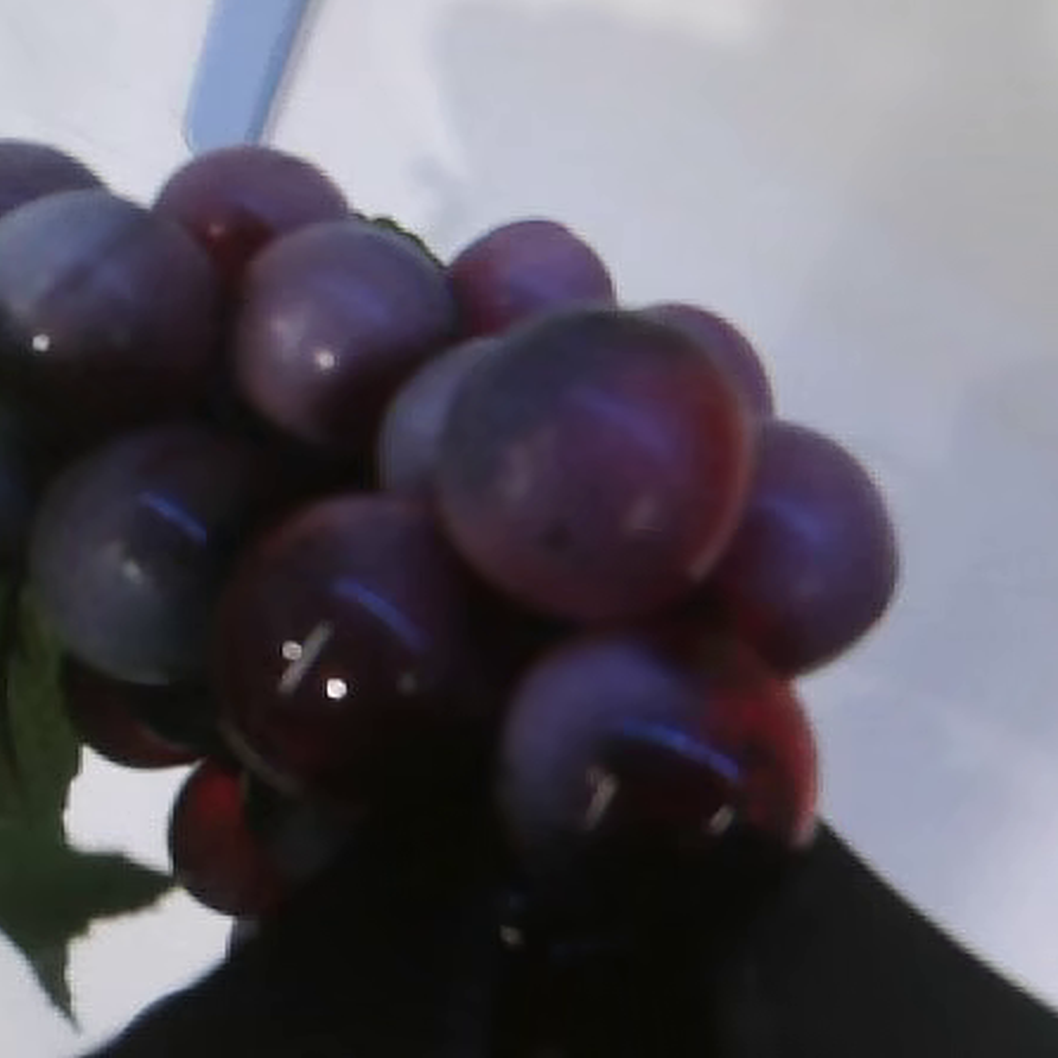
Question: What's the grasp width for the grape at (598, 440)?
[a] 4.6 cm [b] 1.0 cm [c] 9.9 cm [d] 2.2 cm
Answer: d

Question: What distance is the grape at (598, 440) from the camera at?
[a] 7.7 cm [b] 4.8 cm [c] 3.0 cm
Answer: a

